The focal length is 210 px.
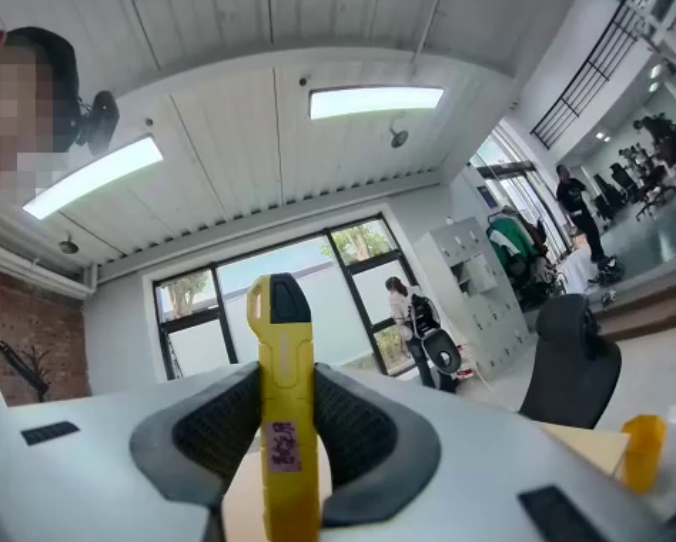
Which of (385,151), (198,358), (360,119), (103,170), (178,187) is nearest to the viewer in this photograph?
(103,170)

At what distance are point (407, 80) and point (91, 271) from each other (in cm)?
392.0

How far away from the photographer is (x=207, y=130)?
1236 mm

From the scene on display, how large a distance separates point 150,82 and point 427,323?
9.214ft

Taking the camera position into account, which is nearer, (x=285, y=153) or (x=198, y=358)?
(x=285, y=153)

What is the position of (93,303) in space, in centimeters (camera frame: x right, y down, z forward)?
(-293.5, 44.4, 161.8)

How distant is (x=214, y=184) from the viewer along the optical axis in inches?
68.68

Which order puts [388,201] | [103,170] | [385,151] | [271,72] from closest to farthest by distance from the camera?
[103,170] < [271,72] < [385,151] < [388,201]

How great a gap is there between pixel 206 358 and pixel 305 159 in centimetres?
246.6

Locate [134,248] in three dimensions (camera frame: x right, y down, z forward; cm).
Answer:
(-239.5, -25.4, 188.4)

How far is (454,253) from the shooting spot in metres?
2.40

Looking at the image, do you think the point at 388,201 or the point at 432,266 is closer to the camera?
the point at 432,266

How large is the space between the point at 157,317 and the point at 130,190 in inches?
62.00

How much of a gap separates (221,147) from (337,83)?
41.28 inches

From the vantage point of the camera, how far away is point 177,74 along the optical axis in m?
0.68

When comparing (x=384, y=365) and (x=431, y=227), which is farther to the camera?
(x=431, y=227)

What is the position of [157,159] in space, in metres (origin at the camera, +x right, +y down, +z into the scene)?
(-1.048, -0.685, 0.923)

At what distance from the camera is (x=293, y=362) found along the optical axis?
102 millimetres

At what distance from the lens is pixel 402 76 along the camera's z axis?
1489 mm

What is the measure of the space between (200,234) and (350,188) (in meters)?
1.99

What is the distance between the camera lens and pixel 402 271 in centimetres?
298.1

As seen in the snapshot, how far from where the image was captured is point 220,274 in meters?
2.47

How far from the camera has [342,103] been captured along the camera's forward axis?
1201 millimetres
